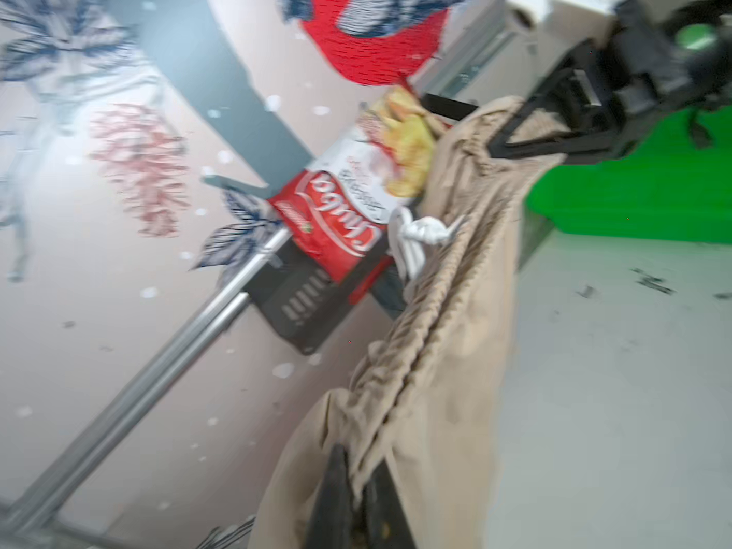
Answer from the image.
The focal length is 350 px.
camera range to the spot at column 369, row 81 (mm): 563
nearest pick (the spot at column 468, row 1, the spot at column 284, row 203): spot at column 284, row 203
camera depth of the spot at column 288, row 141 (mm): 530
the spot at column 545, row 208 ↔ the spot at column 644, row 202 distance (mm): 178
the spot at column 594, row 373 distance from viewpoint (mm): 554
